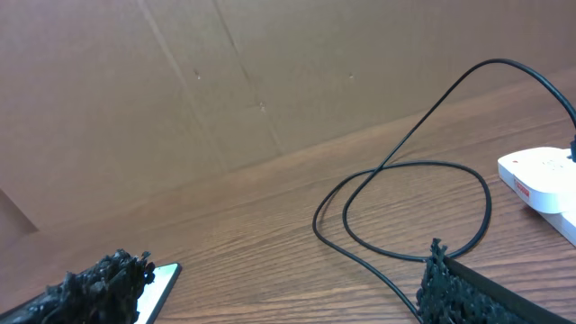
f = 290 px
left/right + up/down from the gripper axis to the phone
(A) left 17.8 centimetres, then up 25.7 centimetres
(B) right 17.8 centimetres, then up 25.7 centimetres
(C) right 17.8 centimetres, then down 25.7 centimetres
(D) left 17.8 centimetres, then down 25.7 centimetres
(D)
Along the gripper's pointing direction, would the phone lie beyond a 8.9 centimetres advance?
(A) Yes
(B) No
(A)
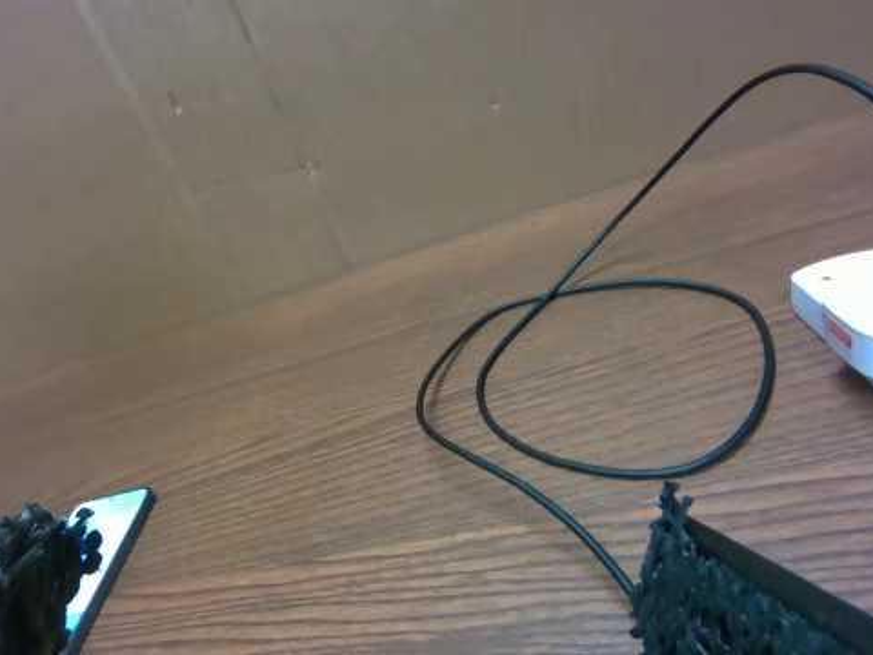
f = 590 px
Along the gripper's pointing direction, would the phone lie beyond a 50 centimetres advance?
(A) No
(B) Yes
(A)
